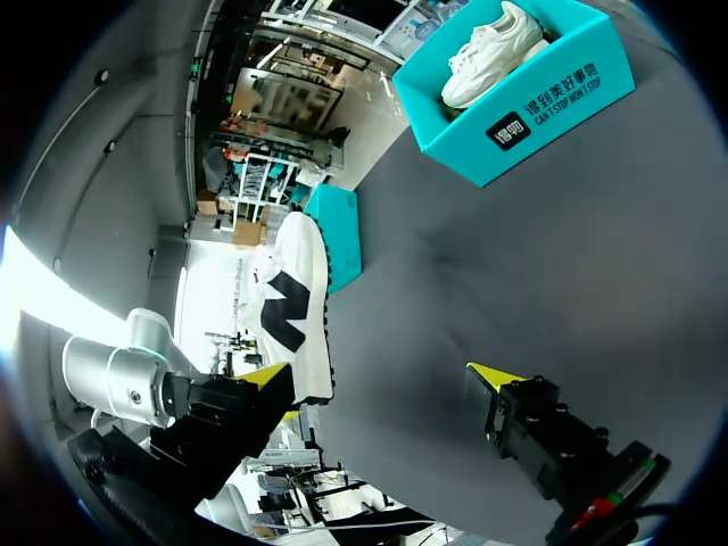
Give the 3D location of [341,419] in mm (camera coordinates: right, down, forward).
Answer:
(-130, 478, 716)

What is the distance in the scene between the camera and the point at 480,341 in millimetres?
342

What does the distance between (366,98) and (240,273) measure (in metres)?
3.703

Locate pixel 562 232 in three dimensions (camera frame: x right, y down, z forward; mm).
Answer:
(241, -63, 244)

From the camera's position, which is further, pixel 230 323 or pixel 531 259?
pixel 230 323

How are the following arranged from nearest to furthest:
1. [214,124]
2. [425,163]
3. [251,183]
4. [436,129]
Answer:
[436,129], [425,163], [214,124], [251,183]

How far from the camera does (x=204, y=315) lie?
3.635m

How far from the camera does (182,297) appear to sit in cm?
353.7

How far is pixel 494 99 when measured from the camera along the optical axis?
0.649 feet

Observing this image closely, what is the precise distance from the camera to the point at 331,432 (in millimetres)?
787

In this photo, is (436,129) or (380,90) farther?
(380,90)

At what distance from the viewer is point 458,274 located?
0.396 m

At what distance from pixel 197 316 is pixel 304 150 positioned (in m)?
3.567

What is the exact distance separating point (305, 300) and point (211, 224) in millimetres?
5401

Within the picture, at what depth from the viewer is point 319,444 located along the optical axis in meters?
0.899

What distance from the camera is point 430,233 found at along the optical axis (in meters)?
0.464

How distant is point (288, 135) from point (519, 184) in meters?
3.531

